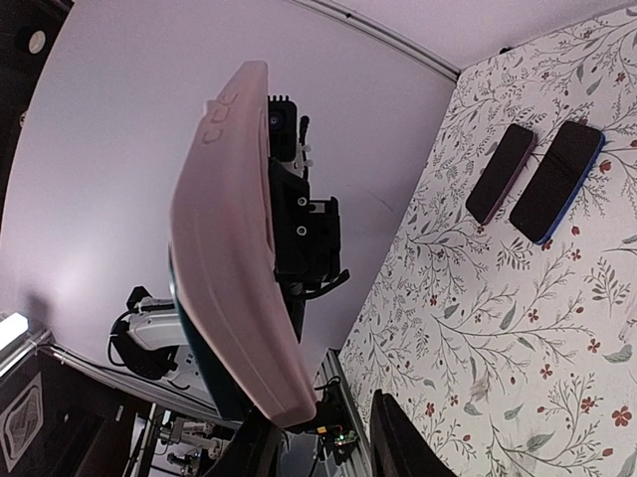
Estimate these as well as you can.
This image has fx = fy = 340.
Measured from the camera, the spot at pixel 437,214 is 564 mm away.
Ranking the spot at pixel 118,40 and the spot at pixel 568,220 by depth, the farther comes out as the spot at pixel 118,40.
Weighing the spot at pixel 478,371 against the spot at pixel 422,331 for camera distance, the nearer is the spot at pixel 478,371.
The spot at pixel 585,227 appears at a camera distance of 261 mm.
